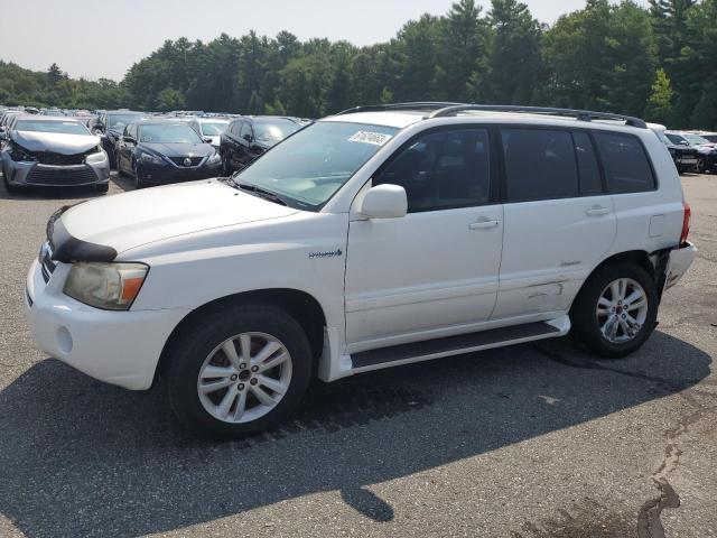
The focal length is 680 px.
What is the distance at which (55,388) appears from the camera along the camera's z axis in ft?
13.7

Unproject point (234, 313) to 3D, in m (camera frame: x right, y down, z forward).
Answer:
(-0.63, 0.23, 3.50)

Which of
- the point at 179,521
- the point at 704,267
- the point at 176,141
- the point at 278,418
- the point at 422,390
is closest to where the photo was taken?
the point at 179,521

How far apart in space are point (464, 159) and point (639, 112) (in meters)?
57.9

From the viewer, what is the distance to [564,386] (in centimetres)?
460

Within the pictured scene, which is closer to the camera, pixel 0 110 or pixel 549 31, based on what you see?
pixel 0 110

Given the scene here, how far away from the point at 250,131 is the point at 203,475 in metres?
12.9

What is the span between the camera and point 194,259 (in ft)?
11.0

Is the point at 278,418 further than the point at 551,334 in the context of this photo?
No

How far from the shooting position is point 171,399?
136 inches

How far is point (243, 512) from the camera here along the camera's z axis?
3.05 metres

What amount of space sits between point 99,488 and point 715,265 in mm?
8065

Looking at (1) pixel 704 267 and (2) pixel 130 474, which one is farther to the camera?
(1) pixel 704 267

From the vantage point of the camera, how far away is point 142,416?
12.8 feet

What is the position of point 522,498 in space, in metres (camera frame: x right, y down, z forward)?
(0.79, 1.10, 3.27)

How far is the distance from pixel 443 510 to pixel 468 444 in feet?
2.21

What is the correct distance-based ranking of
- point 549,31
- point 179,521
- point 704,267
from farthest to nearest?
1. point 549,31
2. point 704,267
3. point 179,521

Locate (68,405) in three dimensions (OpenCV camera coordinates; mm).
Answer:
(-1683, 791, 3973)

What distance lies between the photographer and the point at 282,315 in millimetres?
3633

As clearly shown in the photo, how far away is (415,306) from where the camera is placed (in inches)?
159

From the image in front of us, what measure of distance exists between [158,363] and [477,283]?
6.44ft

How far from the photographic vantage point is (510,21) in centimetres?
7538

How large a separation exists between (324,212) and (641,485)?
2.16 meters
